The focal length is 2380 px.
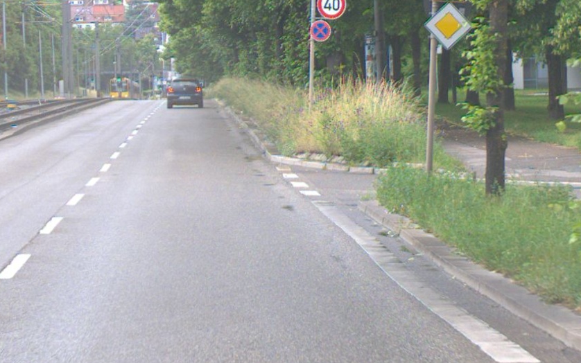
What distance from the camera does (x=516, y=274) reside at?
18.1 metres

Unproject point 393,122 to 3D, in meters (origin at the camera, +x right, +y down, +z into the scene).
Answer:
(1.78, -1.01, 41.31)

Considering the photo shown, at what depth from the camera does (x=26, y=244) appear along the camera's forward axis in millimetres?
21601

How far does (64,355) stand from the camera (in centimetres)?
1313

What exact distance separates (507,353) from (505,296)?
364 cm

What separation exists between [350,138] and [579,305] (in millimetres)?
27919

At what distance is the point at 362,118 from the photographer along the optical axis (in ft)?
138

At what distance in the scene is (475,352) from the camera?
13.4 meters

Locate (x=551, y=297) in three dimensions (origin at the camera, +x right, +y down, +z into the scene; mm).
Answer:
(1752, 774, 16024)

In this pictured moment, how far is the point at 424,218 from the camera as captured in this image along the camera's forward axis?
974 inches

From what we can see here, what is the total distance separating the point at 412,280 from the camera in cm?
1886

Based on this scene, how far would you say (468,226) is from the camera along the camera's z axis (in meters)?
22.2

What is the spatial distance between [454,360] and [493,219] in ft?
24.7

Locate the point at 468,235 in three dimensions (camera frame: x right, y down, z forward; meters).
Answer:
(1.63, 0.49, 21.94)

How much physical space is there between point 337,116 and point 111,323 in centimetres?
2888

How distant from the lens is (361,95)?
1820 inches
